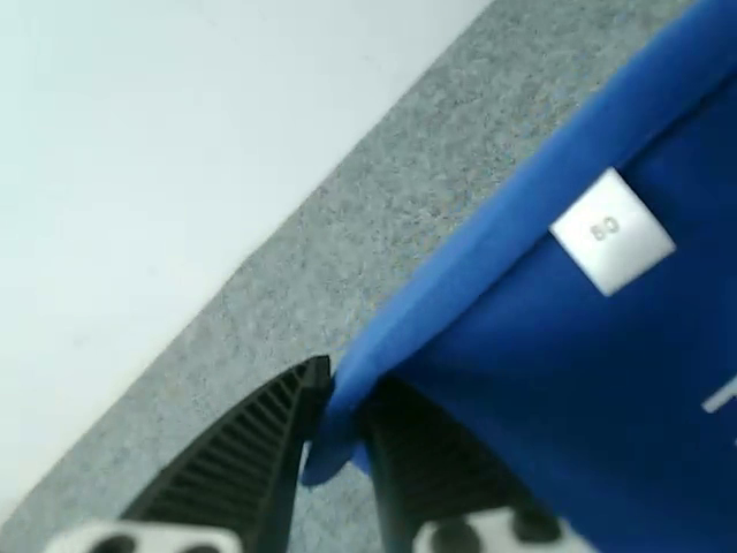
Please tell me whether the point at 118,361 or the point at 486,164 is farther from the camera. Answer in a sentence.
In terms of distance to the camera, between the point at 118,361 and the point at 486,164 the larger belongs to the point at 118,361.

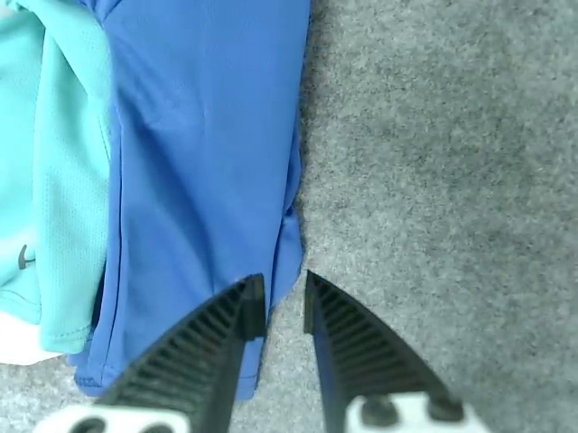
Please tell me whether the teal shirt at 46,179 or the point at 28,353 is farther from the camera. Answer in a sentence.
In terms of distance to the camera, between the teal shirt at 46,179 and the point at 28,353 the larger belongs to the point at 28,353.

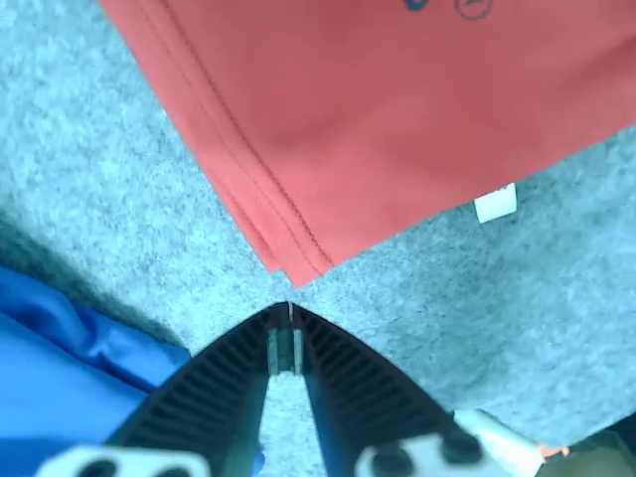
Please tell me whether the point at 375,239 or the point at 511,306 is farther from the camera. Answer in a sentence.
In terms of distance to the camera, between the point at 375,239 and the point at 511,306 the larger belongs to the point at 511,306.

